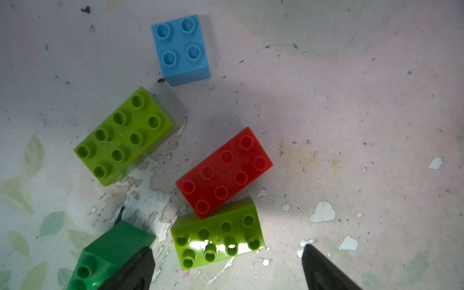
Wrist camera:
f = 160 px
right or left: the light-blue brick located at (177,35) position relative to gripper in the photo?
left
Quick check: is the hand left or right of the green square brick located at (105,255) in the frame?
right
To back off from the lime green brick located at (139,126), should the gripper slide right or left?
right
Which vertical direction in the frame gets the light-blue brick located at (177,35) over to the green square brick located at (105,255)?
down
vertically in the picture, does the lime green brick located at (139,126) go down or up to reach the light-blue brick located at (177,35)?
up
